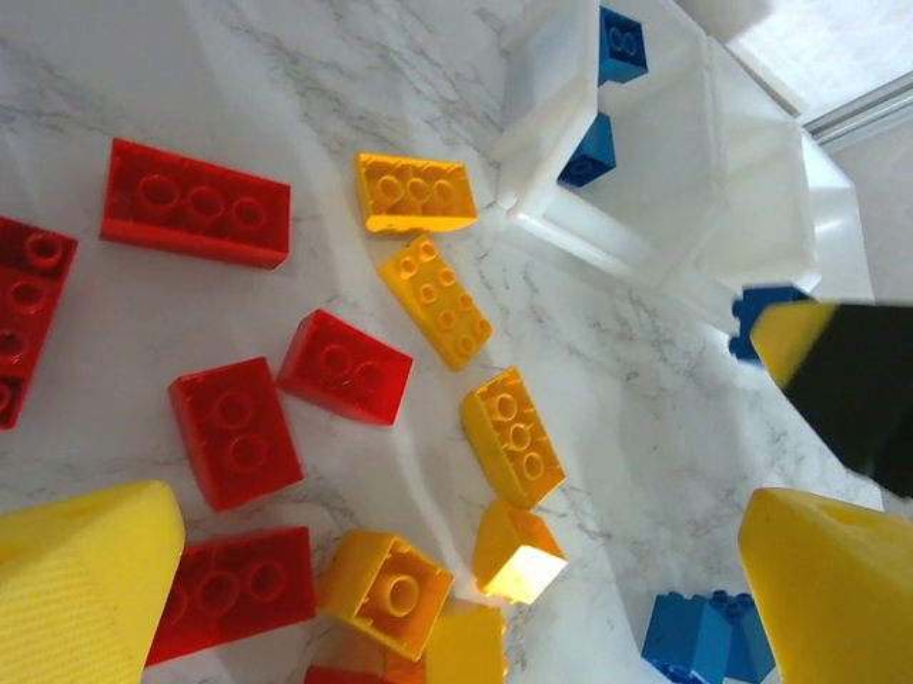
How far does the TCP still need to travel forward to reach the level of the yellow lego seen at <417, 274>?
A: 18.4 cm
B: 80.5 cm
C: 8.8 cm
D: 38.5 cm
A
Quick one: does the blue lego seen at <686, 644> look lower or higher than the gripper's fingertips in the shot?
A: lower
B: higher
A
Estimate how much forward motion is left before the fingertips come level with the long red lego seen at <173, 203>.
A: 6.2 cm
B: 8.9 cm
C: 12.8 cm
C
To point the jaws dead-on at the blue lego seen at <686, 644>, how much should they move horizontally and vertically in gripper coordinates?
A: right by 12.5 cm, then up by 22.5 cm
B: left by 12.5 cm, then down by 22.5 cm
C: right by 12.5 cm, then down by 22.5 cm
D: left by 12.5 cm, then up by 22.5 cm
C
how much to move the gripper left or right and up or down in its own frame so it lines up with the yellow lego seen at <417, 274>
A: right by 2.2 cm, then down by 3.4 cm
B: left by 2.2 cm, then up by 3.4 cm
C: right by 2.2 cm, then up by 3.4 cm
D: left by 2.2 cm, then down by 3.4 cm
D
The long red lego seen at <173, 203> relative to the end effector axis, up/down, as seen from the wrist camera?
up by 1.7 cm
